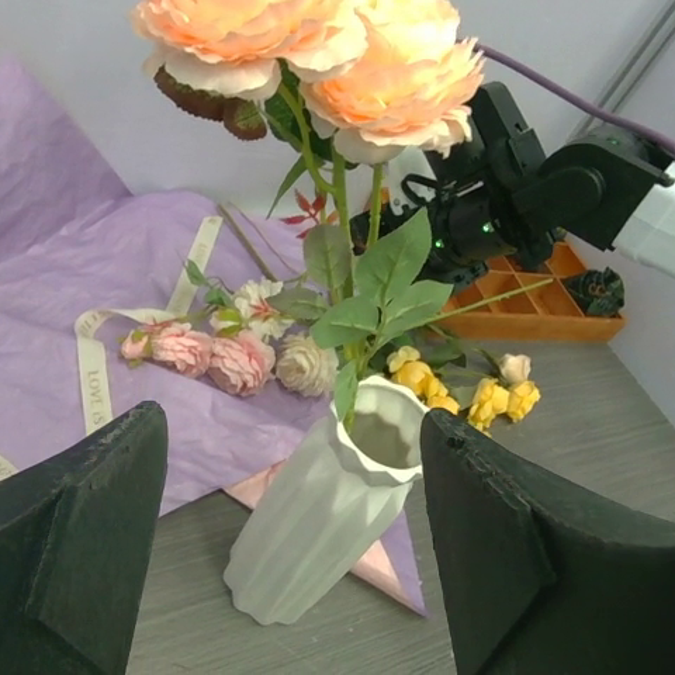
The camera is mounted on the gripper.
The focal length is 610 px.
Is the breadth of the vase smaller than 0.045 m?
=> No
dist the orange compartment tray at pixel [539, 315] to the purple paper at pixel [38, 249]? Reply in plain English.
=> The actual distance between the orange compartment tray at pixel [539, 315] and the purple paper at pixel [38, 249] is close to 0.640 m.
